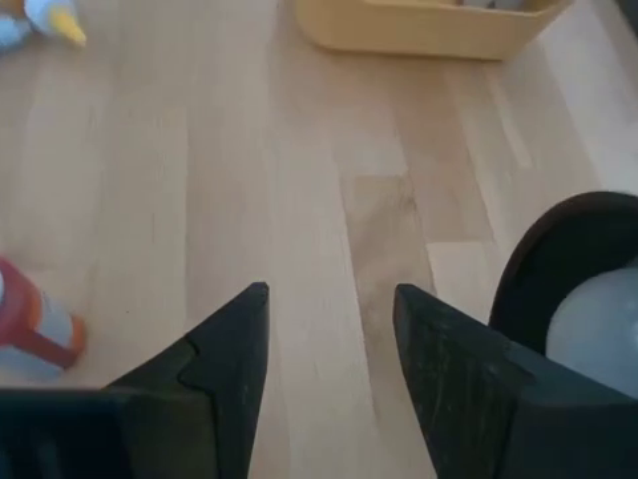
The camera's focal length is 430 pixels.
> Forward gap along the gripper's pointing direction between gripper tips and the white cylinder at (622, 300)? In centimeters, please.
2.5 cm
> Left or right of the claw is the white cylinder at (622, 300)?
right
